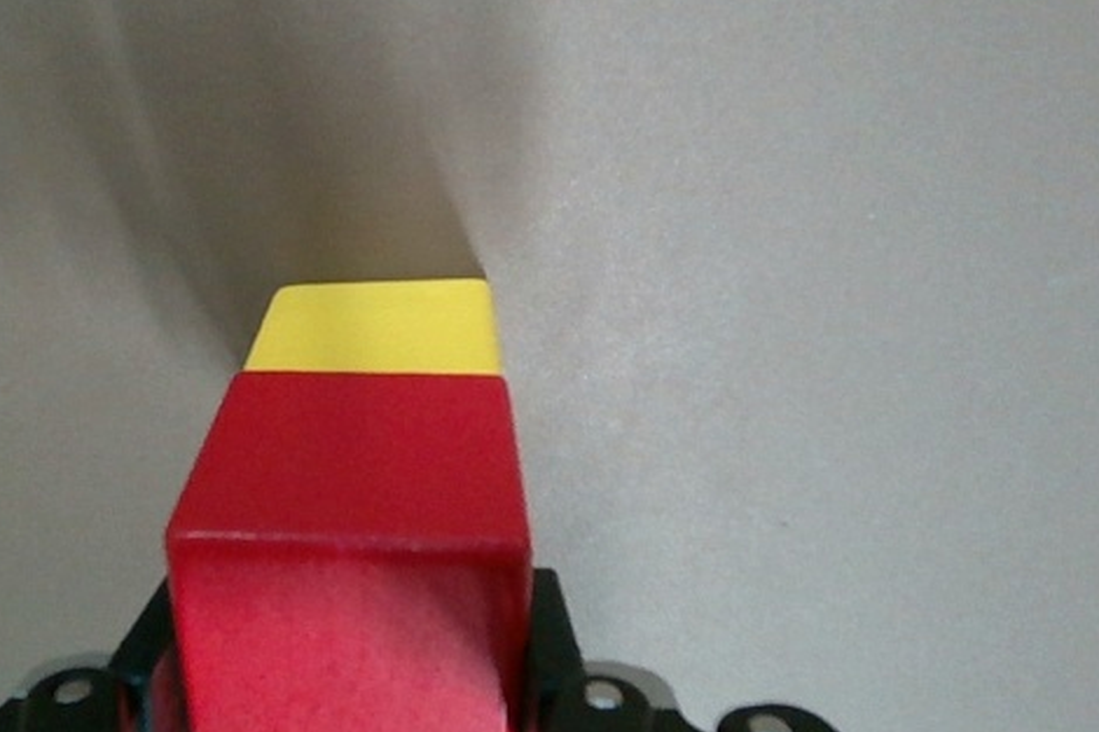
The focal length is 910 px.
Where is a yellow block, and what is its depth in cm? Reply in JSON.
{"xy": [372, 330], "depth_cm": 17.6}
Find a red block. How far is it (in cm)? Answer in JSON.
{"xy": [344, 623], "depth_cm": 12.3}
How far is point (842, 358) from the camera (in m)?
0.208
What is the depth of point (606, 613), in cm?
23.9
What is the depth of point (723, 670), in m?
0.246
